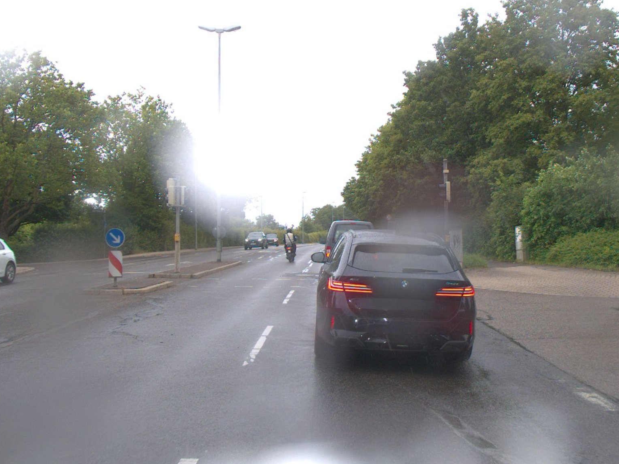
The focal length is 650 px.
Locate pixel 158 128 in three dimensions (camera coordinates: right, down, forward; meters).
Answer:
(-12.87, -8.43, 56.52)

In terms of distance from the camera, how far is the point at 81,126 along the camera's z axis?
45183mm

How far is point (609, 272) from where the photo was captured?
20.5 meters

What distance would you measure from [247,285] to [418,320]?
11675mm

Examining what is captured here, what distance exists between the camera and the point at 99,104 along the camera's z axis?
4693 cm

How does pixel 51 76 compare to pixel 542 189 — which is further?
pixel 51 76

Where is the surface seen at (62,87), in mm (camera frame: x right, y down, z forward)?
(-17940, -10013, 48362)

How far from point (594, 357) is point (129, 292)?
10.4m

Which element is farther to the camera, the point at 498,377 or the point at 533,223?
the point at 533,223

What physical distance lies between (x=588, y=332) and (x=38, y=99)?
44.0m

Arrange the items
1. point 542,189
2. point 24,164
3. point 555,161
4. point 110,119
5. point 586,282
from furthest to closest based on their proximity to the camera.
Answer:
point 110,119
point 24,164
point 555,161
point 542,189
point 586,282

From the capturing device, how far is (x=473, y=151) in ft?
132

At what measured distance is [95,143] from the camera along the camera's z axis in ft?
155

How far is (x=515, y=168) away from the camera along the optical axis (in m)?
31.6

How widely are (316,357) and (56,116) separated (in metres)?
41.9

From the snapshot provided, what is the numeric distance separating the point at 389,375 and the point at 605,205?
64.3ft

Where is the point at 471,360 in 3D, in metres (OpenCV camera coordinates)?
(1.68, 1.27, 6.68)

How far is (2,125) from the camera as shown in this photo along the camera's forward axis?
46.4 meters

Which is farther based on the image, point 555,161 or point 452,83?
point 452,83

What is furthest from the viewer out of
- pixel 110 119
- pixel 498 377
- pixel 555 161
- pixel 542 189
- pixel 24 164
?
pixel 110 119

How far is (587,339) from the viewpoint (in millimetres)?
9212

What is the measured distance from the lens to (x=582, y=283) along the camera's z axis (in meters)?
17.6

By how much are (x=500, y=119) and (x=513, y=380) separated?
31161mm
